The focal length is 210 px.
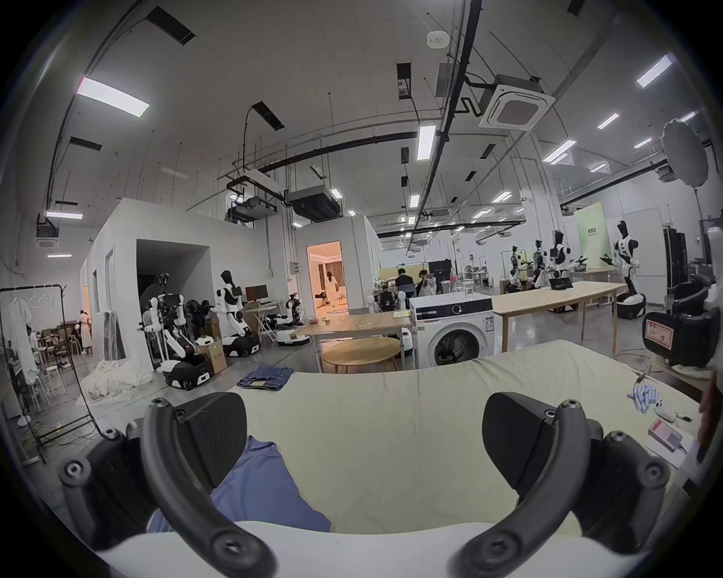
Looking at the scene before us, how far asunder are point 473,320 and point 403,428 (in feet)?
3.395

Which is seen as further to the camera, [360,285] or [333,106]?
[360,285]

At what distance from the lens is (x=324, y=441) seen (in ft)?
1.896

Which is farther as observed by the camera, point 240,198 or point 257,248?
point 257,248

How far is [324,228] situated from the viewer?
21.538 ft

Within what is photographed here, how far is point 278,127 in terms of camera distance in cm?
423.7

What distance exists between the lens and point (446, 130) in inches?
122.75

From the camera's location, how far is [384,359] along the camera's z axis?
1.651 m

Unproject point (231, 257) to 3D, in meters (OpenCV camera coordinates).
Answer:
(-3.326, -0.826, 4.793)

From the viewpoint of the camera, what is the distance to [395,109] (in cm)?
402.0

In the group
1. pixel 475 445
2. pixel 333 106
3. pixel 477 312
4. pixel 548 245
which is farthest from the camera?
pixel 548 245

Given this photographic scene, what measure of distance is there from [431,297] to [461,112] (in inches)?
126.87

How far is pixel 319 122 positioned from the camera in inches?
169.08

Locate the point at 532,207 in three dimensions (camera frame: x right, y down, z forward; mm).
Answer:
(5160, -2495, 4831)

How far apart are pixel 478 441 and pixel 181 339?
317.7 cm

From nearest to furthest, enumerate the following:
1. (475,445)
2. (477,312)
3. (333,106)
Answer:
(475,445) → (477,312) → (333,106)

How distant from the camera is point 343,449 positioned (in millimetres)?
534

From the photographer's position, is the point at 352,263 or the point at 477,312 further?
the point at 352,263

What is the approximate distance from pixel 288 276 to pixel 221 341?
3530mm

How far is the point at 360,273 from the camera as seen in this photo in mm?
6496

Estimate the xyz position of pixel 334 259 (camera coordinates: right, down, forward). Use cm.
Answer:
(-89.9, -99.3, 697.9)

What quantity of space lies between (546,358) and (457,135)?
7073mm

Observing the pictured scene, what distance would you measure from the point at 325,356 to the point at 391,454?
1.471m
